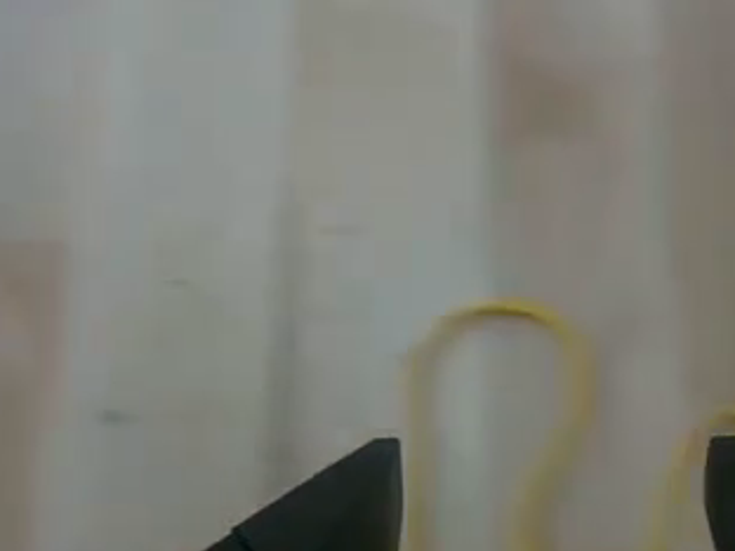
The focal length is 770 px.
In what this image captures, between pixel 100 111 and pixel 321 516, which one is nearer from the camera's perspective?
pixel 321 516

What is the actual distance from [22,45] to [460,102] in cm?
10.1

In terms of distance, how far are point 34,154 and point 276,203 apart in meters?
0.054

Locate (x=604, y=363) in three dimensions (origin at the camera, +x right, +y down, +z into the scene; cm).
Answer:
(5.3, 2.0, 16.5)

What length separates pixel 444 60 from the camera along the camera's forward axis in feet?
0.624

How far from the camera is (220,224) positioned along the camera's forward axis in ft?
0.583

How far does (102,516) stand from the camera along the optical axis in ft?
0.520

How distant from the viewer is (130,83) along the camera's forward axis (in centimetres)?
19.0

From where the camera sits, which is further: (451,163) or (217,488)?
(451,163)

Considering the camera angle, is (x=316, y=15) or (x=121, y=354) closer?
(x=121, y=354)

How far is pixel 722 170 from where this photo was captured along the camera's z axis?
0.179 m

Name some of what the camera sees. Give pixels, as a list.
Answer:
- yellow rubber band (543,479)

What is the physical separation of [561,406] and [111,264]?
0.335 ft

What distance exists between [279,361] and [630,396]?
0.077m

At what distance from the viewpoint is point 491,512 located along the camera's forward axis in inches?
6.12

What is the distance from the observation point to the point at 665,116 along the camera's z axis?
184 millimetres

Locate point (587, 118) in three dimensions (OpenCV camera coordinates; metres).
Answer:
(0.054, -0.038, 0.184)

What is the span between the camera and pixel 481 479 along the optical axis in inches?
6.21
